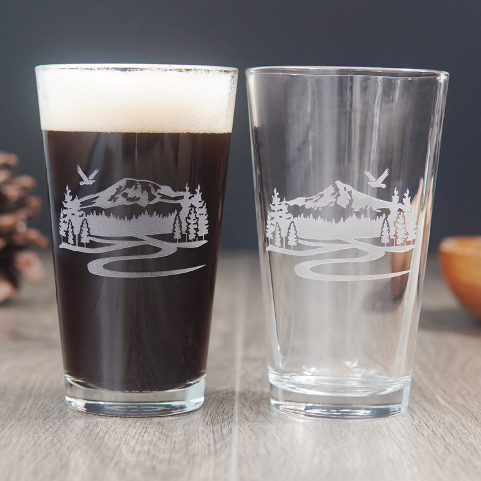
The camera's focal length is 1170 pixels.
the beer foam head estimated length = 8.4 cm
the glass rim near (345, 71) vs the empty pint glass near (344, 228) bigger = the empty pint glass
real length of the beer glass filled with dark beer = 15.1 cm
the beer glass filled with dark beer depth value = 49.9 cm
